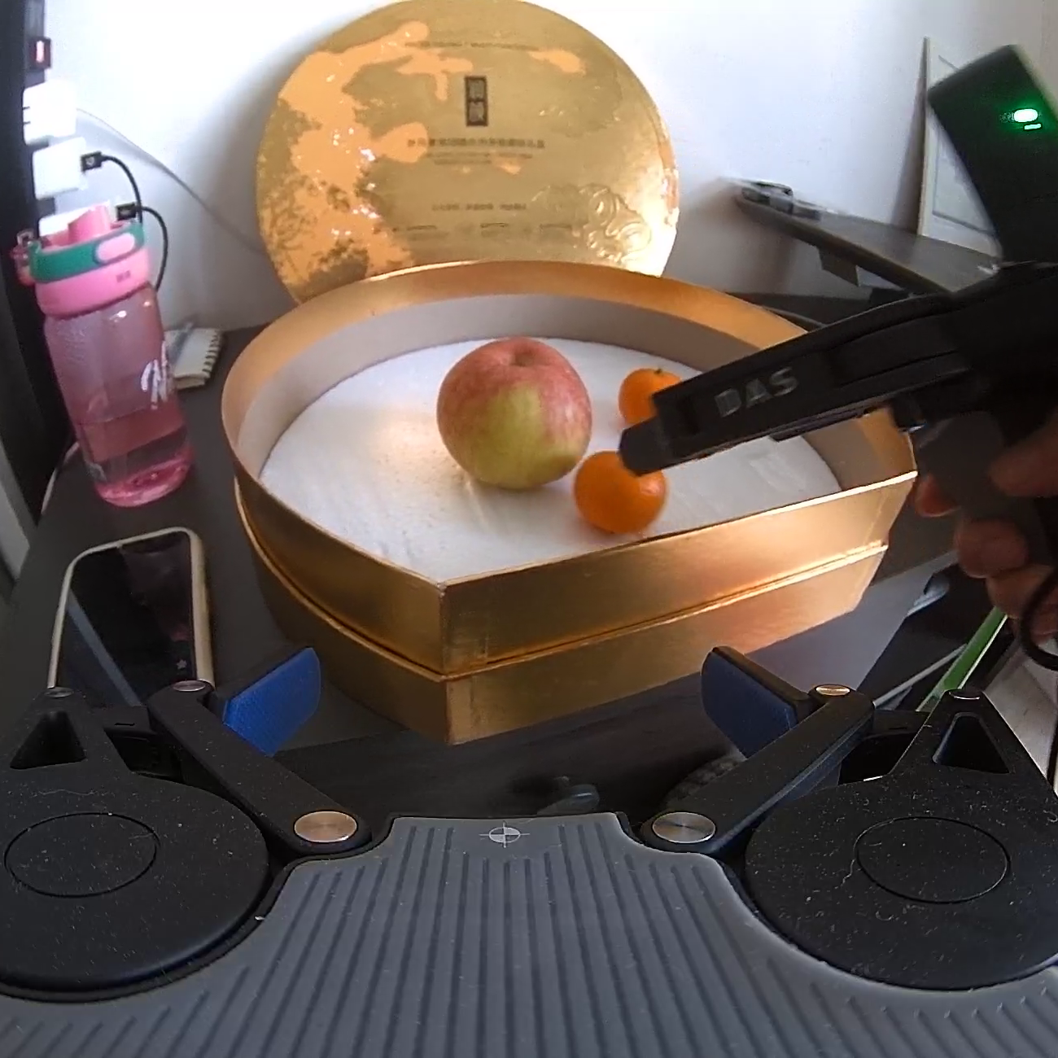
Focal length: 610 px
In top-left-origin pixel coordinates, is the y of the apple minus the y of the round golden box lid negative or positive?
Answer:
positive
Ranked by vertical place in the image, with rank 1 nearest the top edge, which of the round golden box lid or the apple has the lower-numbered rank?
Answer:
the round golden box lid
